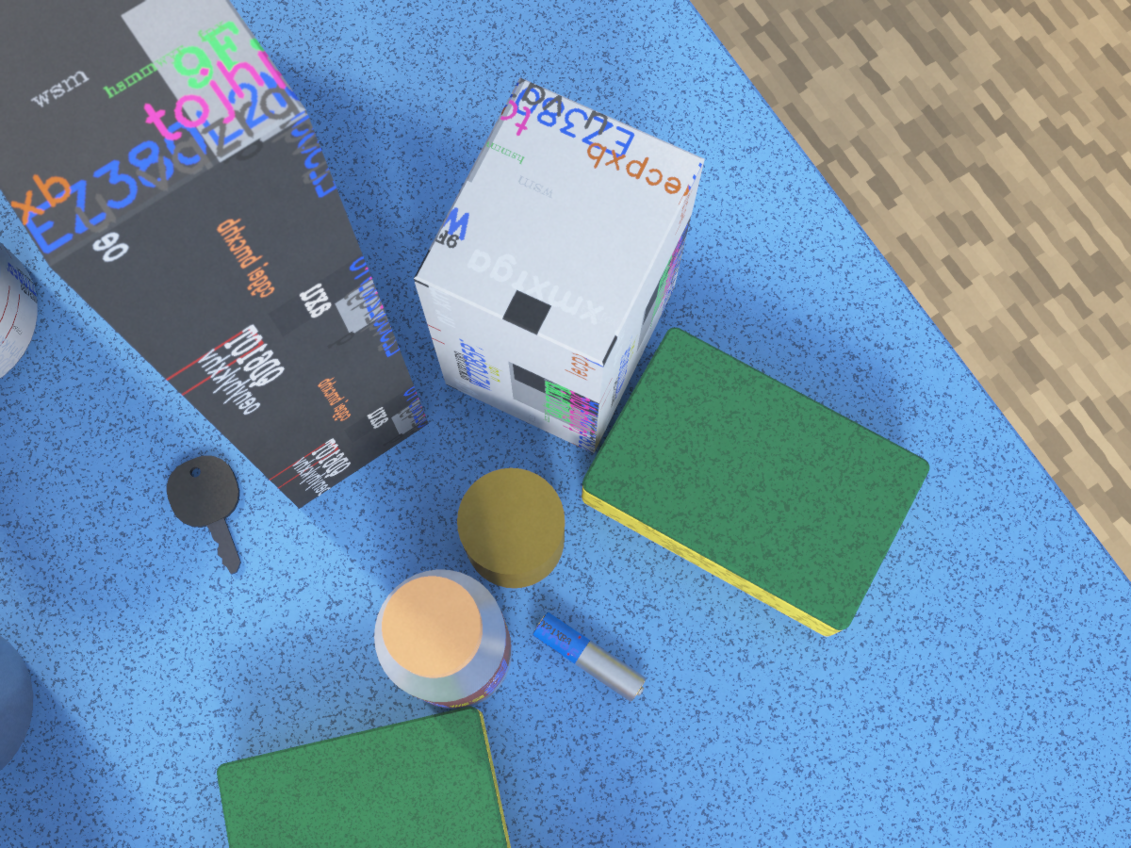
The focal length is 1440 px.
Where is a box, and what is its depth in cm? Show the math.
Position in the image: (203, 226)
Opposite edges: (82, 298), (319, 143)
Size in pixels = sqrt((319 - 82)^2 + (298 - 143)^2) = 283 px
Physical size ≈ 5.9 cm
Distance = focal length * physical size / size in pixels = 1440 * 5.9 / 283 = 30.0 cm
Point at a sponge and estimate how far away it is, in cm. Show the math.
Position in the image: (754, 482)
Opposite edges: (621, 412), (886, 553)
Size in pixels = sqrt((886 - 621)^2 + (553 - 412)^2) = 300 px
Physical size ≈ 10.8 cm
Distance = focal length * physical size / size in pixels = 1440 * 10.8 / 300 = 51.8 cm
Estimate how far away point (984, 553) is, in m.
0.547
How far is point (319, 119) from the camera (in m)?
0.587
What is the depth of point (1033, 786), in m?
0.527
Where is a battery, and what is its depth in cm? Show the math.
Position in the image: (589, 657)
Opposite edges: (539, 622), (641, 692)
Size in pixels = sqrt((641 - 539)^2 + (692 - 622)^2) = 124 px
Physical size ≈ 4.5 cm
Distance = focal length * physical size / size in pixels = 1440 * 4.5 / 124 = 52.3 cm
